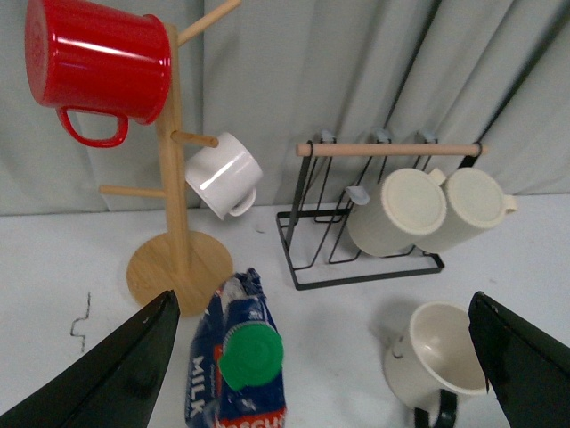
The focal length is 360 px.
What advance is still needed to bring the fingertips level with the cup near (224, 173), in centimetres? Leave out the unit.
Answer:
25.0
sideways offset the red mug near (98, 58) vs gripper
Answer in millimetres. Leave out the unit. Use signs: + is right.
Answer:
-119
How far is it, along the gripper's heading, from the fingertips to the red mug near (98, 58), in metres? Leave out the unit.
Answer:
0.151
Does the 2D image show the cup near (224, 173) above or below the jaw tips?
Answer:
above
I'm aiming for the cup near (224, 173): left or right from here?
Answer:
left
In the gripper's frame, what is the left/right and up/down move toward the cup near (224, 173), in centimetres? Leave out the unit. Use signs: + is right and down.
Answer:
-6.8, 6.7
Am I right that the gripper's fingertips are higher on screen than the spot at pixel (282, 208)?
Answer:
no
